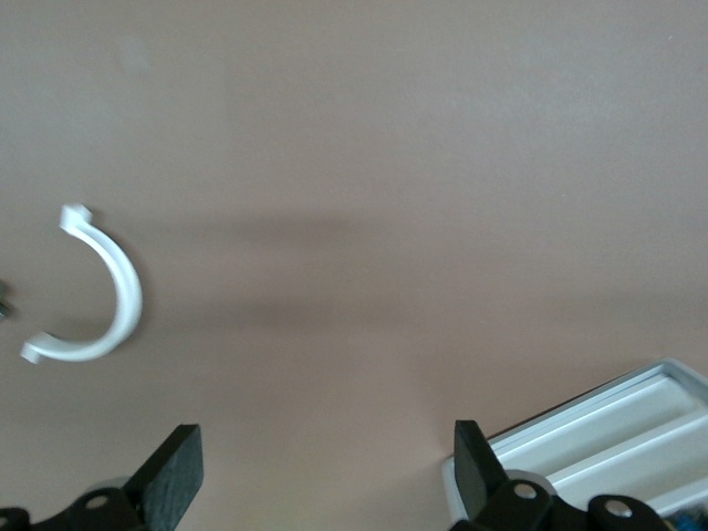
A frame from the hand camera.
which is deeper the spot at pixel column 605, row 431 or the spot at pixel column 458, row 50 The spot at pixel column 605, row 431
Please report the distance between the lens and the spot at pixel column 194, row 87. A rough figure will do. 42 cm
Could you check which is nearer to the camera, the spot at pixel column 488, row 301 or the spot at pixel column 437, row 34? The spot at pixel column 437, row 34
From the camera, how far is the spot at pixel column 373, row 332? A rough figure will do. 48 cm
Estimate the true distance between the spot at pixel column 373, row 332 and the spot at pixel column 458, row 50. A rough figure will do. 30 cm
How far off is the spot at pixel column 101, row 35 from whoever took this picture? A rough figure will do. 41 cm
Could you work out the distance between the spot at pixel column 488, row 301 and the spot at pixel column 194, row 87? A rough figure will do. 37 cm
